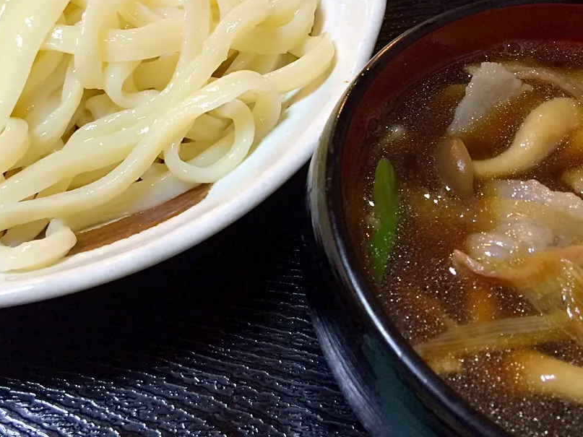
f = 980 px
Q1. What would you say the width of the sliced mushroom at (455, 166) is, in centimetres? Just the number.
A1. 1.1

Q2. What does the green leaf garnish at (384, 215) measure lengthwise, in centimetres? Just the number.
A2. 3.5

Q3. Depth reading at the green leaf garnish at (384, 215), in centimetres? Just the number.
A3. 28.0

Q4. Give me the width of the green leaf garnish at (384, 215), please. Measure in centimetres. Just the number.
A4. 0.7

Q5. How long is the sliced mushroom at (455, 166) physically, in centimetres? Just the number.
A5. 1.9

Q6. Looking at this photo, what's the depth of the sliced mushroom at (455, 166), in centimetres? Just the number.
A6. 29.6

